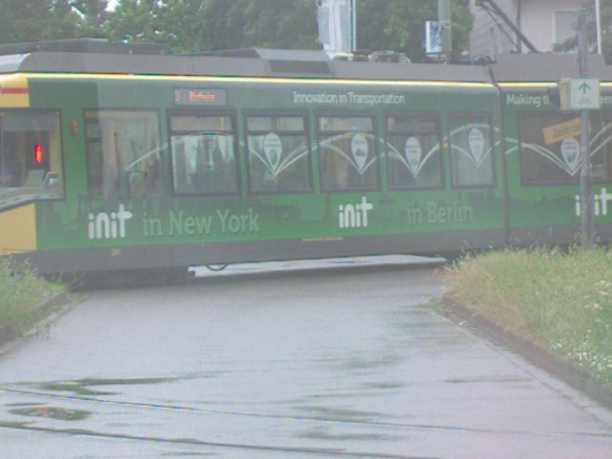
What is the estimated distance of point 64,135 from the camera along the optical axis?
42.6 meters

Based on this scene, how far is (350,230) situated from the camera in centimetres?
4604

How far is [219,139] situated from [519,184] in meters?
7.83

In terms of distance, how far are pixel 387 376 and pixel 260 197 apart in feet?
73.5

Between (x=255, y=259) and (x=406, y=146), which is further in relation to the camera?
(x=406, y=146)

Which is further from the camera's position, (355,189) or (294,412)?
(355,189)

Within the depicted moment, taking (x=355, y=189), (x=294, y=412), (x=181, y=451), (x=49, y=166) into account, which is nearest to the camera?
(x=181, y=451)

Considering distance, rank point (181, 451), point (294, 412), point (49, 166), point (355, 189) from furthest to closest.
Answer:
1. point (355, 189)
2. point (49, 166)
3. point (294, 412)
4. point (181, 451)

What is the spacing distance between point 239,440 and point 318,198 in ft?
94.4

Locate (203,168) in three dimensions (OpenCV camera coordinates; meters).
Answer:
(-1.47, -0.87, 43.35)

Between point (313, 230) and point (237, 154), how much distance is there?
6.86ft

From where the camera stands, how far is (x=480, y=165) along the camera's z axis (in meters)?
48.9

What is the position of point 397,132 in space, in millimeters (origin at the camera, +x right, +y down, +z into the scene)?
(1433, -1493, 47205)

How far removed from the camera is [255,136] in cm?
4426

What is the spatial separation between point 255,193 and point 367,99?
3.22 m

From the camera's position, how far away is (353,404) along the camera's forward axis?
63.8 feet

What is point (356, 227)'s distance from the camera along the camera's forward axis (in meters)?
46.3

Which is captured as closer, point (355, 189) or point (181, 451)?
point (181, 451)

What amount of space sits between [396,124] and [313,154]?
2.31m

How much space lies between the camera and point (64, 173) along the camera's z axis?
41.5m

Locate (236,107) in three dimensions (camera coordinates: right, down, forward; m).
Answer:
(-1.01, -1.77, 43.98)

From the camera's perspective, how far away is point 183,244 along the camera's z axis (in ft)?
141

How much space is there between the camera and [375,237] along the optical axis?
46692mm
